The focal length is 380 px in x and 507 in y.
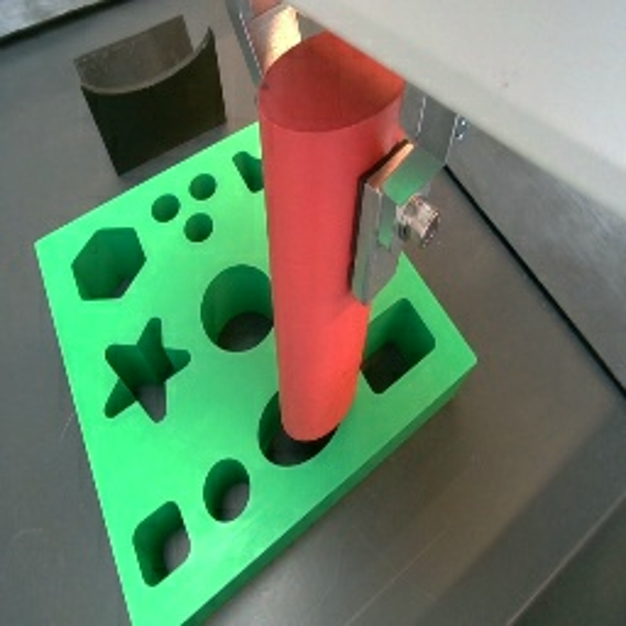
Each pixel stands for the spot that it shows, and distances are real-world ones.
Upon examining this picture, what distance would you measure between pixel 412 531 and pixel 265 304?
16.1cm

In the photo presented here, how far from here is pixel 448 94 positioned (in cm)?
7.3

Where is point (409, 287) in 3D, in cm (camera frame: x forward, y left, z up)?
(26.9, -7.3, 1.5)

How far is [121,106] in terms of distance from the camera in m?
0.339

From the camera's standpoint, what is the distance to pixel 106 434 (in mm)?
228

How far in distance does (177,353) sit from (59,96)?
32.6 cm

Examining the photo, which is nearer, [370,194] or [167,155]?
[370,194]

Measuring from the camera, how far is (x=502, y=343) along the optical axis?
0.307 meters

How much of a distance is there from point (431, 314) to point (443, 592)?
13.4 cm

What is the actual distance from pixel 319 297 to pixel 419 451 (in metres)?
0.163

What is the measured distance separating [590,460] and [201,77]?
1.323 ft

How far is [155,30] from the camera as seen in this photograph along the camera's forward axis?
41.2 centimetres

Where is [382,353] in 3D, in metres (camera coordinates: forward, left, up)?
(0.301, -0.060, -0.022)

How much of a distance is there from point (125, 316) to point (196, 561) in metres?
0.130

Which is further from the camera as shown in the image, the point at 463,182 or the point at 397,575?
the point at 463,182

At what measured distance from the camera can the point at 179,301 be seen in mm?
263

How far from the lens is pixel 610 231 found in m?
0.298

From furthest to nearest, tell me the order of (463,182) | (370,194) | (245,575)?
(463,182) → (245,575) → (370,194)

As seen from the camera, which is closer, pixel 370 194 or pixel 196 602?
pixel 370 194

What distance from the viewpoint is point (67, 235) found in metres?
0.285

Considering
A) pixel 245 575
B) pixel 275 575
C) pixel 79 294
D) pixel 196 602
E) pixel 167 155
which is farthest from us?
pixel 167 155

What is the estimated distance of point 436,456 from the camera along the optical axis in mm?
273

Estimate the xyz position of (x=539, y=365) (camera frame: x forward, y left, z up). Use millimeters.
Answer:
(300, -184, -30)
